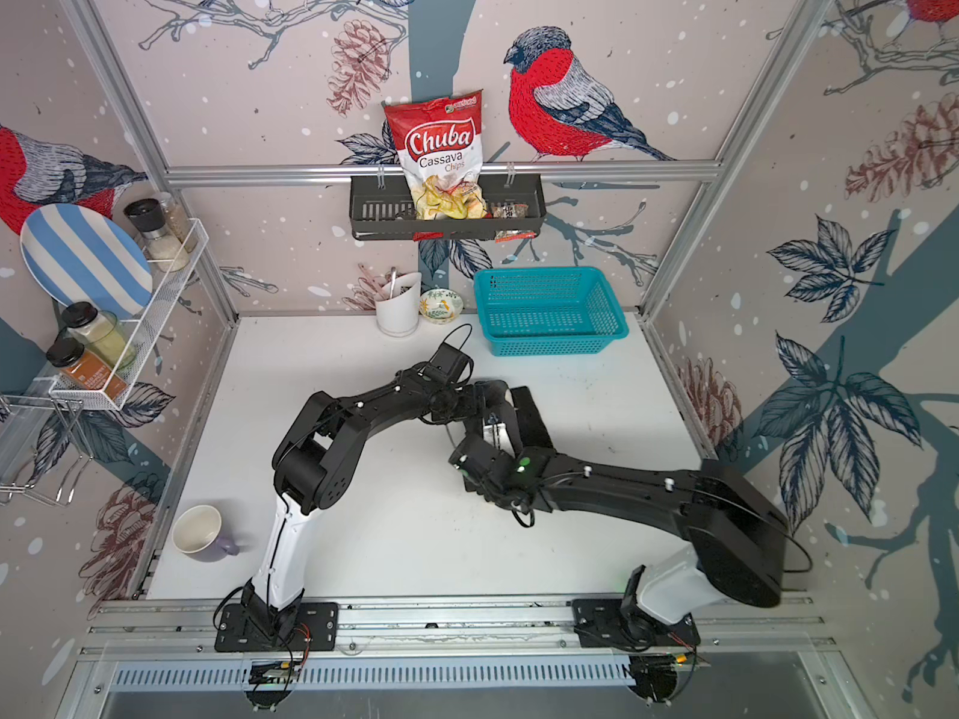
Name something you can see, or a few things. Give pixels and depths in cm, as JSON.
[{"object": "orange spice jar", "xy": [80, 368], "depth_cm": 61.6}, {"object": "white utensil cup", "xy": [398, 316], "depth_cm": 113.0}, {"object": "teal plastic basket", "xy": [522, 311], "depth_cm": 123.7}, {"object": "small patterned bowl", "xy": [439, 305], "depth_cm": 123.6}, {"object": "black-lid spice jar", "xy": [146, 217], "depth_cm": 79.9}, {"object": "red Chuba chips bag", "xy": [437, 137], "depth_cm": 80.7}]
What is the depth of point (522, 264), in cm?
118.4
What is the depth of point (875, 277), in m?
0.65
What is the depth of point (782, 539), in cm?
46.1
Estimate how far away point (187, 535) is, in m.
0.81
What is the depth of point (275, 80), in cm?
84.1
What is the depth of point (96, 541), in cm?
77.1
